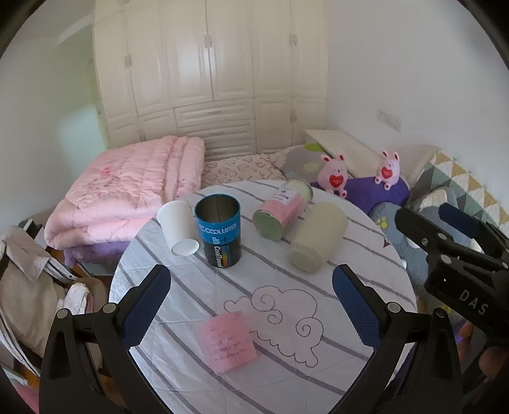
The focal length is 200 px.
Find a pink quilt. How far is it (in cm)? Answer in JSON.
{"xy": [127, 190], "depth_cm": 82.5}
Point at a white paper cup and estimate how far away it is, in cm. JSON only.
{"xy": [177, 229], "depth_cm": 31.5}
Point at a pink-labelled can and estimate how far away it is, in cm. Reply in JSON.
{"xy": [282, 209], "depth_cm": 33.6}
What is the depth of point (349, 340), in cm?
20.0
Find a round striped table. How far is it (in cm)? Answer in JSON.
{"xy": [334, 324], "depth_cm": 22.5}
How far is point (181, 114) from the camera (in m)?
1.663
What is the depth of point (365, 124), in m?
1.277
